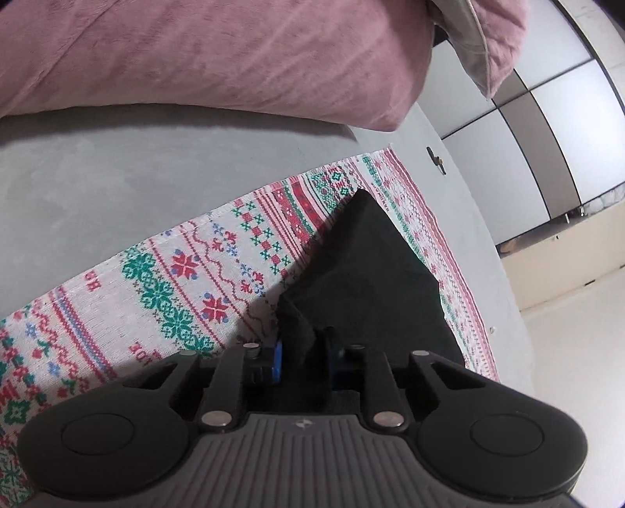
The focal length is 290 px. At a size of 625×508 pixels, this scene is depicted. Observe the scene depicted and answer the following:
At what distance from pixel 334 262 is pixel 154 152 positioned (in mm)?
145

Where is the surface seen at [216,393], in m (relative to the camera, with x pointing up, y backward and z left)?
(-0.035, -0.070, 0.025)

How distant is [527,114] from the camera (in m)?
1.35

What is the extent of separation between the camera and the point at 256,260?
0.611 ft

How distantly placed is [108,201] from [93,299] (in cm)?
5.6

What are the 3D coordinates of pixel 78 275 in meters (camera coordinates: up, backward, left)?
(-0.006, -0.105, 0.108)

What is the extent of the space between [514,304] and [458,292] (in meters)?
0.97

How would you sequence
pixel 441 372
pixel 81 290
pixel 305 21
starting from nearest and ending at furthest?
pixel 441 372 → pixel 81 290 → pixel 305 21

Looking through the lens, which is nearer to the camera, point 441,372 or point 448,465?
point 448,465

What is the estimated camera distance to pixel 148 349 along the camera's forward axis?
0.12m

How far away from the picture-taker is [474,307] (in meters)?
0.53

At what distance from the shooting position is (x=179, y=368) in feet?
0.27

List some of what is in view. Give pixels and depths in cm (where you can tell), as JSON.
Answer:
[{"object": "black pants", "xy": [363, 274]}, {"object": "patterned cloth", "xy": [188, 274], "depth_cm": 15.0}, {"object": "grey bed sheet", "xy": [98, 188], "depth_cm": 12.6}]

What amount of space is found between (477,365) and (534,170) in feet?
5.96

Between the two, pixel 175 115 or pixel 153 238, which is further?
pixel 175 115

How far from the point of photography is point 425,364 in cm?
8.5

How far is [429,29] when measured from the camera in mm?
193

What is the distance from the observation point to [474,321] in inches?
19.67
